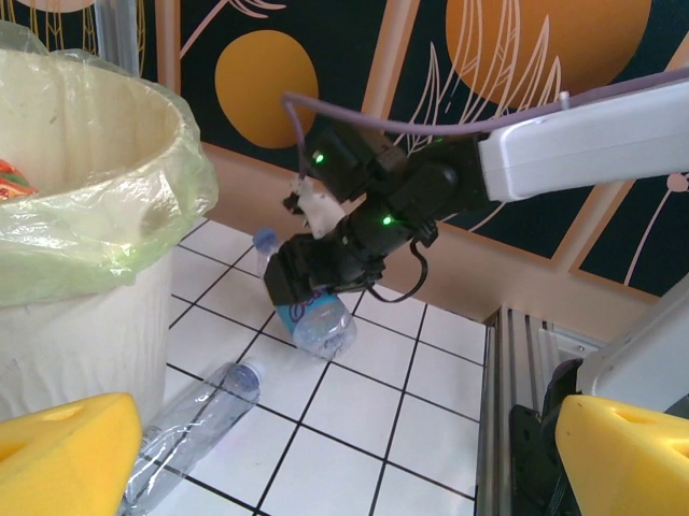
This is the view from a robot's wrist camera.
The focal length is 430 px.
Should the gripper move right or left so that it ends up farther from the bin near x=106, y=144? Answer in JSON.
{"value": "right"}
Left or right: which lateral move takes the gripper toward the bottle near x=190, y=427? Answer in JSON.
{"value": "left"}
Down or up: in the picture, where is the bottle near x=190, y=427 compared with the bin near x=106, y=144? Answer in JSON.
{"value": "down"}
